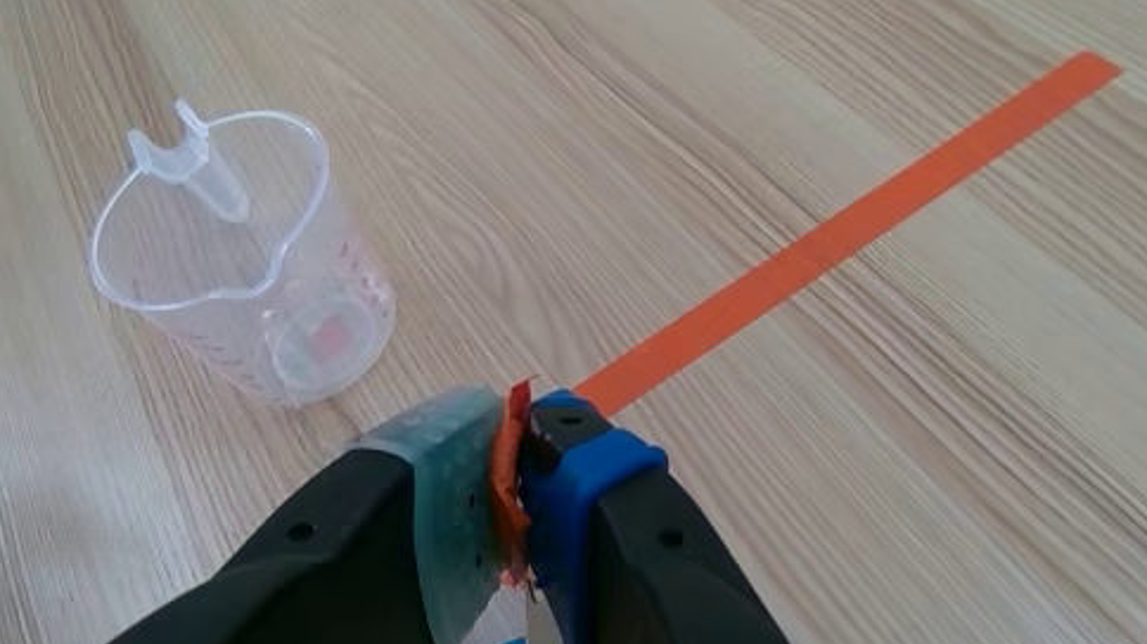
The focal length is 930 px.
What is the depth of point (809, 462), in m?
0.320
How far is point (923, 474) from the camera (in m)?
0.308
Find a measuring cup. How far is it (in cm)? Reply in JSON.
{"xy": [226, 240], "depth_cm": 37.5}
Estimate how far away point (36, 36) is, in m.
0.589
